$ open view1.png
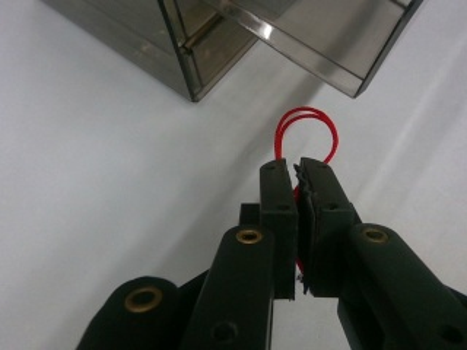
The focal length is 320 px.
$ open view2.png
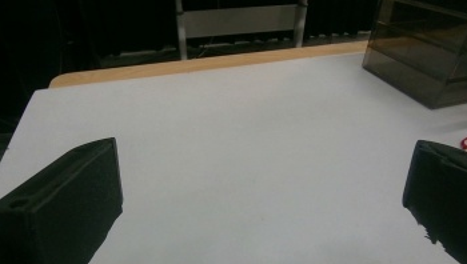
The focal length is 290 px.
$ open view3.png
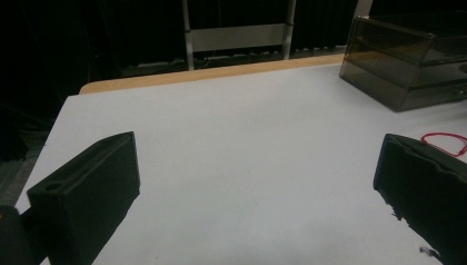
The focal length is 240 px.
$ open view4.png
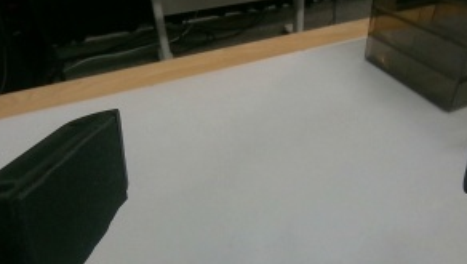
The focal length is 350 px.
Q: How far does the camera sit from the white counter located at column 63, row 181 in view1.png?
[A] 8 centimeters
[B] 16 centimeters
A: B
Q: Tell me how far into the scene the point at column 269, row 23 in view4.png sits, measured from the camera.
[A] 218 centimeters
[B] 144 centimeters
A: A
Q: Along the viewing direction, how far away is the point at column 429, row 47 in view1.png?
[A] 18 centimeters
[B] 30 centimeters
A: A
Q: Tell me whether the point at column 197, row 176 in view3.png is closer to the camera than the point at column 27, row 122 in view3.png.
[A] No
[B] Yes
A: B
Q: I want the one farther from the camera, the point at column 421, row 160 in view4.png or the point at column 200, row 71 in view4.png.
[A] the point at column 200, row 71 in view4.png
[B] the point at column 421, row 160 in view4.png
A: A
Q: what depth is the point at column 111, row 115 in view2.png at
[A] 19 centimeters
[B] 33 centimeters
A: B
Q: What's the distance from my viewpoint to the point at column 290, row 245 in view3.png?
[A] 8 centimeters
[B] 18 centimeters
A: B
